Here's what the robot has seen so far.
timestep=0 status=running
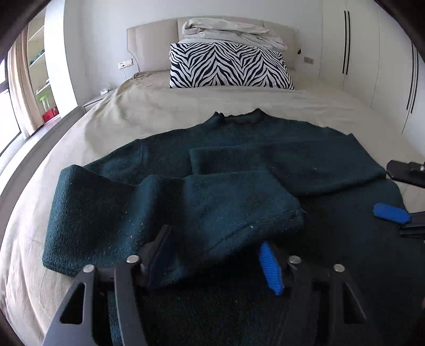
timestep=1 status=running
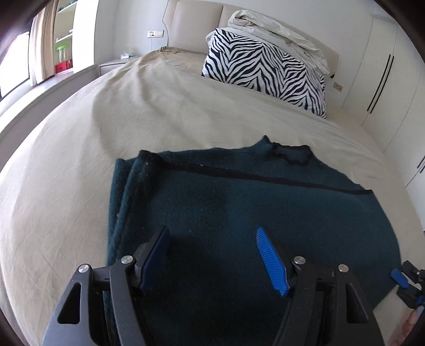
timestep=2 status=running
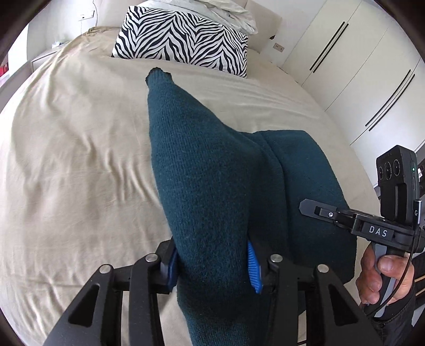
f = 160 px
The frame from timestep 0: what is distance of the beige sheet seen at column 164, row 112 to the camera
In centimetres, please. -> Around 36.1 cm.
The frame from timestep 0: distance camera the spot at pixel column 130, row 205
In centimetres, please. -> Around 13.7 cm.
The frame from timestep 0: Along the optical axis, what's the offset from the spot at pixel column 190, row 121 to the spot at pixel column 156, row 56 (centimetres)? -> Around 78.5 cm.
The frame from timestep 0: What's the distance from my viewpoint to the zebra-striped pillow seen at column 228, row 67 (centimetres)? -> Around 54.6 cm.
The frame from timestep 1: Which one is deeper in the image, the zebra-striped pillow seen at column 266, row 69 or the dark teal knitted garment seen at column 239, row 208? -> The zebra-striped pillow.
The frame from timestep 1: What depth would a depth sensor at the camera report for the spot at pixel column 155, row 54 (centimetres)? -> Around 77.8 cm.
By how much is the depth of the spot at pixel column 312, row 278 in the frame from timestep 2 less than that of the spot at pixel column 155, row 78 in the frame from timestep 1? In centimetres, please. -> 32.6 cm.
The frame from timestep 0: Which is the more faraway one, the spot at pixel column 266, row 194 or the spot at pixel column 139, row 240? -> The spot at pixel column 266, row 194.
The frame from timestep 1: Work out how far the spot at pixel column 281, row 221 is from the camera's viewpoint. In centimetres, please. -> Around 14.8 cm.
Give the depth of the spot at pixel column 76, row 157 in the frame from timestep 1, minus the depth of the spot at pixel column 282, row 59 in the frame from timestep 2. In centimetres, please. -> -138.3 cm.
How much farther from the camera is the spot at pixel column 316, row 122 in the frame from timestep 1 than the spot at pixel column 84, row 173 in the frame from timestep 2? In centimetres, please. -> 27.9 cm.
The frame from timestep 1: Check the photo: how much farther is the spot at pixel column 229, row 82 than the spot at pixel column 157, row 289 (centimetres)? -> Around 42.2 cm.
